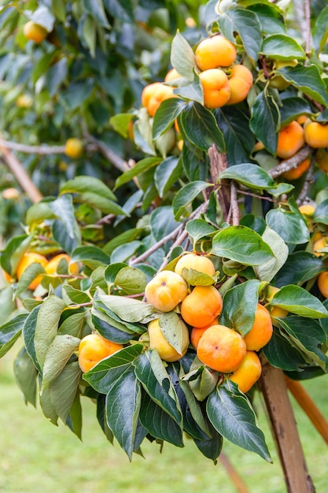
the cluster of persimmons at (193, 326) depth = 1.139 m
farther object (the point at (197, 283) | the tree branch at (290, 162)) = the tree branch at (290, 162)
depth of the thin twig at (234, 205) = 1.294 m
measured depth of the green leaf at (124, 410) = 1.119 m
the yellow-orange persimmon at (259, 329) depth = 1.136 m
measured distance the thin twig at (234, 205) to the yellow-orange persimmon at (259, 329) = 0.238 m
